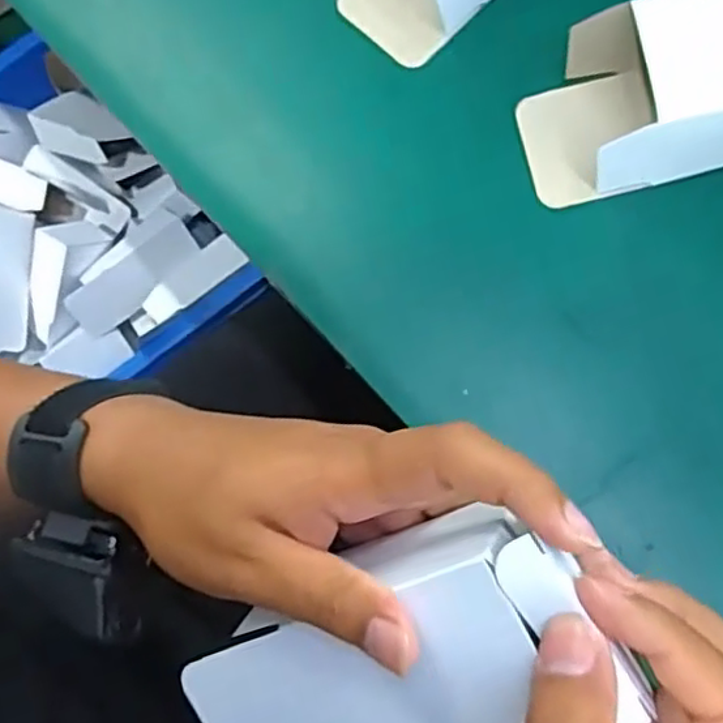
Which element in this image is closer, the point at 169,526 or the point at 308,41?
the point at 169,526

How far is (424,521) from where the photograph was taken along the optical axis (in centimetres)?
25.5

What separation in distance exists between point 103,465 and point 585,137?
0.28m

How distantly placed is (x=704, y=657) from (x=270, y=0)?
0.39m

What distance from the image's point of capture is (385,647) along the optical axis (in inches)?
8.21

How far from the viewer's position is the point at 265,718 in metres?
0.27

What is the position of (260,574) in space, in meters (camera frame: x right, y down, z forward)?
(-0.031, 0.065, 0.231)

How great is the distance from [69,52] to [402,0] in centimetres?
19.1

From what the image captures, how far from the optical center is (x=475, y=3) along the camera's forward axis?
0.40m

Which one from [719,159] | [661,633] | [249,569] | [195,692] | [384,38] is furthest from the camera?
[384,38]

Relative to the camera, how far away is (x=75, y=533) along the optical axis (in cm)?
29.2

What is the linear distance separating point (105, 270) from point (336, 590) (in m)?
0.65

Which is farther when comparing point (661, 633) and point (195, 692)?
point (195, 692)

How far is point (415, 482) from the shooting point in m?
0.22

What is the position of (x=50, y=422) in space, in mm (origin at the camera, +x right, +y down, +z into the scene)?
(-112, 22, 279)

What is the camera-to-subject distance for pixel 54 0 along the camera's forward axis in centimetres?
44.9

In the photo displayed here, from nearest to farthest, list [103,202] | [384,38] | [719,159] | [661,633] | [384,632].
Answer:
[661,633], [384,632], [719,159], [384,38], [103,202]

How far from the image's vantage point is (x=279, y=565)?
0.23 metres

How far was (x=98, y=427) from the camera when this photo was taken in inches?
10.98

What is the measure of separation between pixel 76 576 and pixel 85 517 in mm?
22

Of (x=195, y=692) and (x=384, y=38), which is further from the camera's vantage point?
(x=384, y=38)

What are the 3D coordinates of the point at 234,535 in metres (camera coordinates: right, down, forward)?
(-0.039, 0.054, 0.234)

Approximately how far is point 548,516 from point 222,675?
147 millimetres
